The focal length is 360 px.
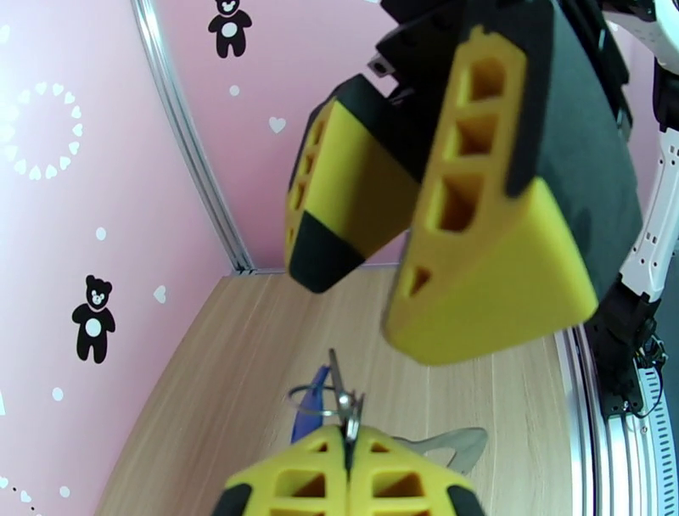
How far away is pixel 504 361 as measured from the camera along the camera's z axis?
45.8cm

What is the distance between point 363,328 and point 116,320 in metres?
0.445

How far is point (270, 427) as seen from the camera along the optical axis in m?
0.471

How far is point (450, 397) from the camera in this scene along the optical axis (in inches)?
17.35

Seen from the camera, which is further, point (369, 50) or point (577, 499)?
point (369, 50)

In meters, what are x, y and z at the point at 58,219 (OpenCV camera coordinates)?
(-0.470, -0.076, 0.414)

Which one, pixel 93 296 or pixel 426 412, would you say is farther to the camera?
pixel 93 296

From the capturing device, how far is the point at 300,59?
548mm

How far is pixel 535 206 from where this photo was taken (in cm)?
4.0

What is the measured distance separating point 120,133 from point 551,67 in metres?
0.711

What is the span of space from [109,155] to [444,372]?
676 millimetres

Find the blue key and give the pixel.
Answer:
[309,404]

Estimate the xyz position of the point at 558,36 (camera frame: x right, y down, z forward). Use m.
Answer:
(0.034, -0.037, 0.039)

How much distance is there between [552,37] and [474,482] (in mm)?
428

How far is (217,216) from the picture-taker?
0.793 meters

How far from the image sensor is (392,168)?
0.119 meters

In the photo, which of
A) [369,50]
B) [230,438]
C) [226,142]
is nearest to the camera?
[230,438]

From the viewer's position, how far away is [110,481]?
411 millimetres
